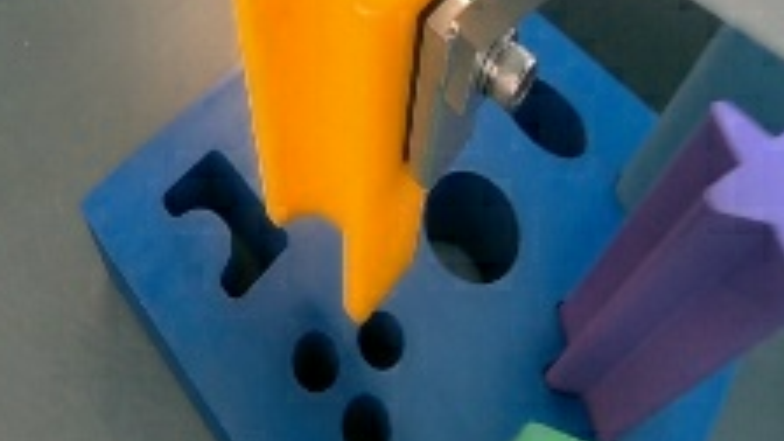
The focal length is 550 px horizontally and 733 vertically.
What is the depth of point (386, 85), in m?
0.12
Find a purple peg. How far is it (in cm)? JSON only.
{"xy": [698, 274], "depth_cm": 14.5}
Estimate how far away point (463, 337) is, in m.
0.22
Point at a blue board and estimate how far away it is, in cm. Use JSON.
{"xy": [418, 418], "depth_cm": 20.3}
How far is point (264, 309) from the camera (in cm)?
21.6
